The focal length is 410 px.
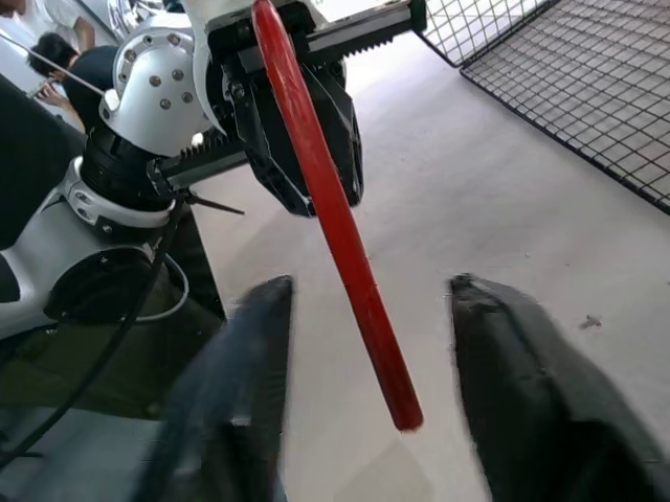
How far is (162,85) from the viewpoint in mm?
209

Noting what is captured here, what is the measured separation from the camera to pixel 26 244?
0.814 ft

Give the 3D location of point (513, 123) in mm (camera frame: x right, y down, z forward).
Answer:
(133, -92, 297)

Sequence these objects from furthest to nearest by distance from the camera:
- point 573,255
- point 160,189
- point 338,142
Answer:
1. point 573,255
2. point 160,189
3. point 338,142

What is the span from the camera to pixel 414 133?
0.361 m

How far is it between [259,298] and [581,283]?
18.1 centimetres

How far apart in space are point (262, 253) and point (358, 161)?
11.55 inches

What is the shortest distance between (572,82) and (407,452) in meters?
0.265

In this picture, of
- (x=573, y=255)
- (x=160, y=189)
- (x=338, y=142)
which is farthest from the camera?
(x=573, y=255)

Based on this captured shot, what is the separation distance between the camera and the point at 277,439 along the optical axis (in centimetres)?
7.3

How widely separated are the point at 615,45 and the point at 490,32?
114 millimetres

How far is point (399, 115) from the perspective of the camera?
0.391 m

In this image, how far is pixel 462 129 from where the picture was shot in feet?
1.072

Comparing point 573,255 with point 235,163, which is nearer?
point 235,163

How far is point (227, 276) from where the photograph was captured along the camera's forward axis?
1.335 feet

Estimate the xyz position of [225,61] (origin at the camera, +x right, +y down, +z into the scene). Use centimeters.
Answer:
(-3.8, -6.9, 14.9)

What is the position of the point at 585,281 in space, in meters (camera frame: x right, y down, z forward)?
(0.127, 0.016, 0.203)

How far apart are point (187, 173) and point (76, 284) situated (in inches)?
5.43

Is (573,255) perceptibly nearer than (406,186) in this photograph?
Yes

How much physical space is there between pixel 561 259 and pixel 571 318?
35 mm

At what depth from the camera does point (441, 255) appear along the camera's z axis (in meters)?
0.265

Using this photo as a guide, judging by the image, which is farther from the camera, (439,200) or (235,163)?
(439,200)

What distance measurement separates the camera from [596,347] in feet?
0.603
